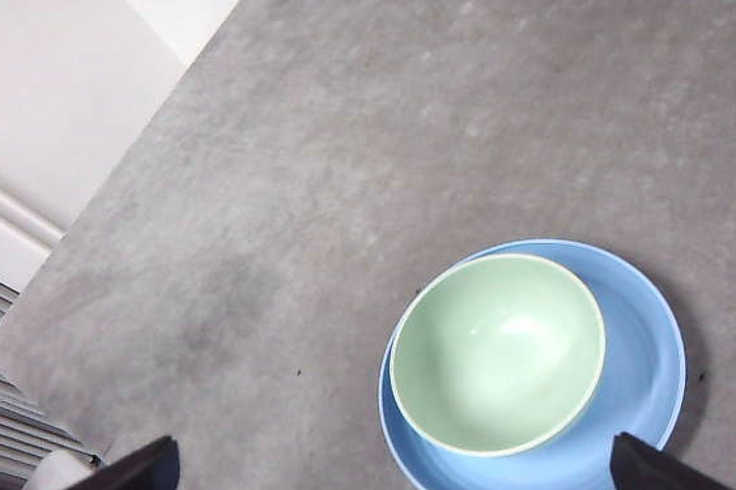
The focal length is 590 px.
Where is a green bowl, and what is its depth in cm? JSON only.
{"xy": [498, 356], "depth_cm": 41.6}
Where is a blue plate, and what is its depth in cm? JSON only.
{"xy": [543, 486], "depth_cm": 36.1}
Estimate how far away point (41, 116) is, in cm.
126.8
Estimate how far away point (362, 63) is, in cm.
66.0
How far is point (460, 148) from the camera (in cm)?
53.1
